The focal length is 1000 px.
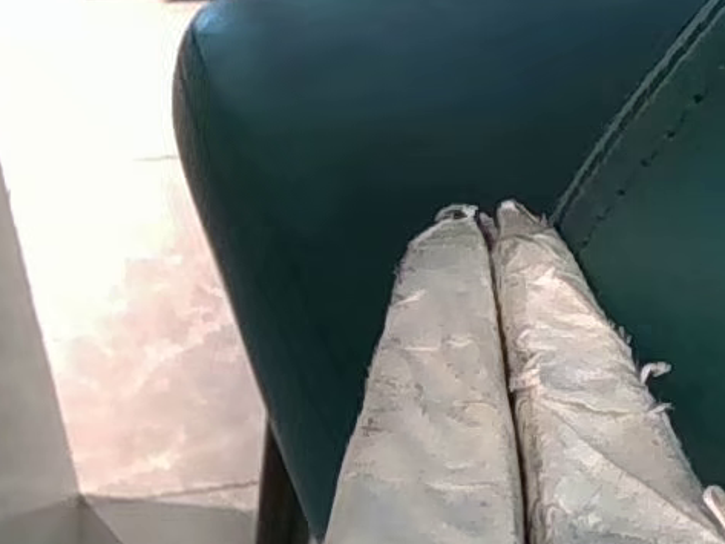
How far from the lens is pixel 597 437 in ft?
0.302

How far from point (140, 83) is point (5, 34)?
29.7cm

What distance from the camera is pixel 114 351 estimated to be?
1.149 metres

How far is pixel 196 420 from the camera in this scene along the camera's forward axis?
107.1 centimetres

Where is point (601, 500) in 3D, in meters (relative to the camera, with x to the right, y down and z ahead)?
(0.021, 0.020, 0.085)

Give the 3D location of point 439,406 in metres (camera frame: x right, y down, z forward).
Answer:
(0.008, 0.013, 0.097)

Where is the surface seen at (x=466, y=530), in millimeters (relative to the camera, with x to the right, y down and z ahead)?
(9, 22, 82)

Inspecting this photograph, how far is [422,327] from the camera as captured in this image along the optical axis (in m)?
0.109

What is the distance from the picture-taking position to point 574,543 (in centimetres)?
8.1

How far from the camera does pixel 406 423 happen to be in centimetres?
9.5

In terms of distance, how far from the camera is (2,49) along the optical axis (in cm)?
170.2

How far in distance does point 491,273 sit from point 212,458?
3.100 feet

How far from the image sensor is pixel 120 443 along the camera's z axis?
1.041 m

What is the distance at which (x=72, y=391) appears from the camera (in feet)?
3.601
